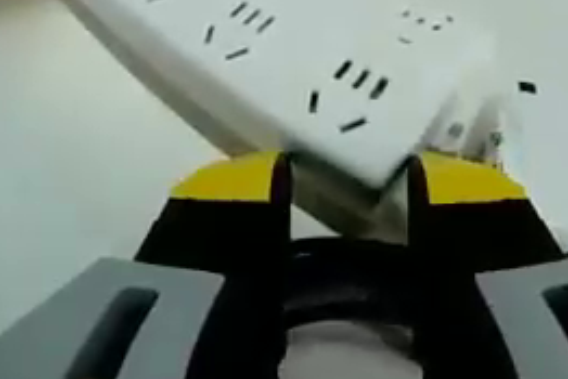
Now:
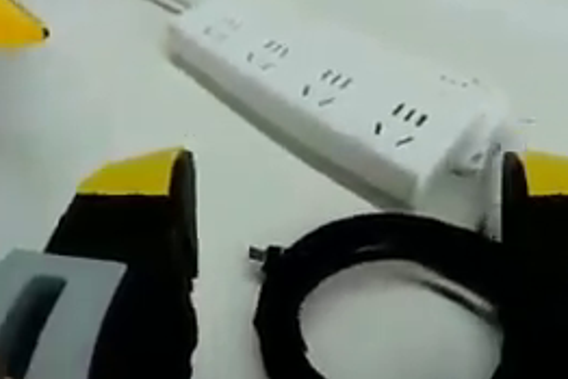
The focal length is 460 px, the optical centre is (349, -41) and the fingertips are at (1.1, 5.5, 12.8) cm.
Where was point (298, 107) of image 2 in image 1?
[198, 61]
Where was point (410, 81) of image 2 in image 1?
[360, 22]
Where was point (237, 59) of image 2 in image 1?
out of view
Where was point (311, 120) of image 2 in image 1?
[217, 85]
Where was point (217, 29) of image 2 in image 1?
out of view
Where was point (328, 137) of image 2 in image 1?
[244, 116]
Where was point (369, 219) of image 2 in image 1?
[308, 244]
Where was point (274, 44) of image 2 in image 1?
out of view
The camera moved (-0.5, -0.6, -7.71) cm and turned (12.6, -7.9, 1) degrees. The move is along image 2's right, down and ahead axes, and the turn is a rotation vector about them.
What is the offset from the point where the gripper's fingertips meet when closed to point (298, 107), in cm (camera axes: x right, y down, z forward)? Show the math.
Same point in image 1: (198, 61)
Lens distortion: small
Without the rotation = (198, 61) rotated by (-12.6, 7.9, -1) degrees = (260, 171)
Disparity in y = 171 - 107 = 64 px
Pixels from centre = 171 - (-41) = 212 px
Depth = (focal length · move down - pixels from centre · move ahead) / disparity = (460 · (-0.6) - 212 · (-7.71)) / 64 = (-276 - (-1634.52)) / 64 = 1358.52 / 64 = 21.2 cm
Right of the camera ≈ -2.4 cm
Down from the camera ≈ 7.1 cm
From the fingertips = (right, down, depth) - fingertips = (-2.4, 7.1, 21.2) - (1.1, 5.5, 12.8) = (-3.5, 1.6, 8.4) cm
Between the fingers? no
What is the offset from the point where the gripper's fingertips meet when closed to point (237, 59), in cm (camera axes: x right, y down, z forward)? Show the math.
Same point in image 1: out of view, so can't triangulate
Depth ≈ 25.4 cm
Right of the camera ≈ -6.4 cm
Down from the camera ≈ 5.8 cm
From the fingertips = (right, down, depth) - fingertips = (-6.4, 5.8, 25.4) - (1.1, 5.5, 12.8) = (-7.5, 0.3, 12.6) cm
Between the fingers? no
